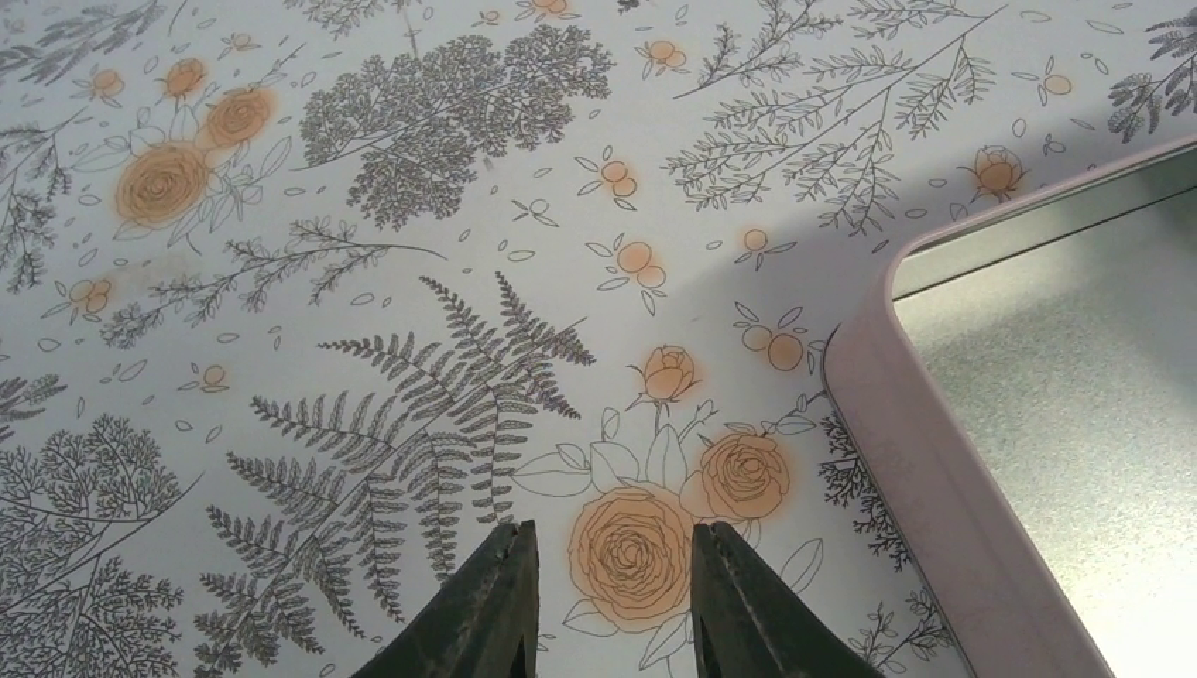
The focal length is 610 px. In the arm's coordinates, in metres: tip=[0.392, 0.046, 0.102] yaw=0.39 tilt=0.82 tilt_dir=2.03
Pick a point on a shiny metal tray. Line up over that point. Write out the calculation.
Shiny metal tray: pixel (1019, 339)
Going straight down, the gripper lands at: (640, 569)
Error right in the image ≈ 0.124 m
Error up in the image ≈ 0.067 m
Image right, in the arm's axes = (cos(yaw), sin(yaw)) = (cos(0.39), sin(0.39)) = (0.925, 0.380)
Image up, in the arm's axes = (-sin(yaw), cos(yaw)) = (-0.380, 0.925)
Move = error right × image right + error up × image up = 0.124 × (0.925, 0.380) + 0.067 × (-0.380, 0.925) = (0.089, 0.109) m
Goal = tip + move = (0.392, 0.046) + (0.089, 0.109) = (0.481, 0.155) m
Distance to move = √(0.089² + 0.109²) = 0.141 m
Lined up before moving (within 0.02 m)? 0.141 ≥ 0.02, so no
